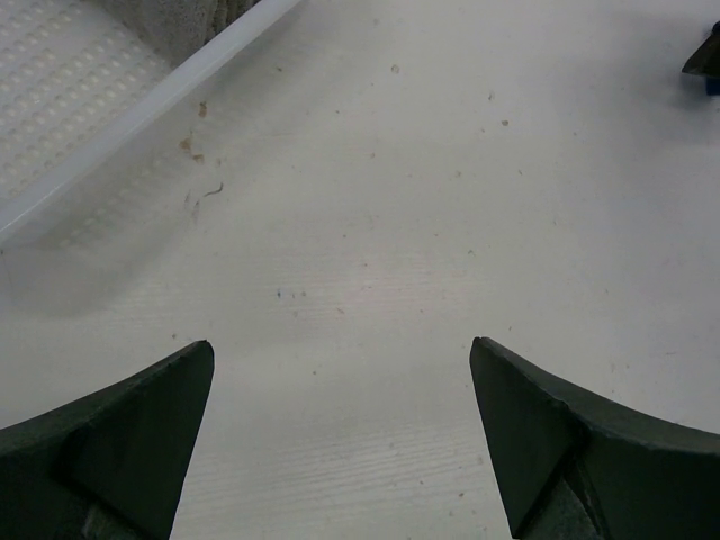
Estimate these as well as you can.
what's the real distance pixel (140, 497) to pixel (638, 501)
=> 0.10 m.
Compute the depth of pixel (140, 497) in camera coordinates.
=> 0.10 m.
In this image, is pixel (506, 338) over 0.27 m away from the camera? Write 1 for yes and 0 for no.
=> 1
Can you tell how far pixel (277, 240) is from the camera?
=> 0.33 m.
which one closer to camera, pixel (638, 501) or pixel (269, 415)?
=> Pixel (638, 501).
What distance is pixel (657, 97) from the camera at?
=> 0.43 m.
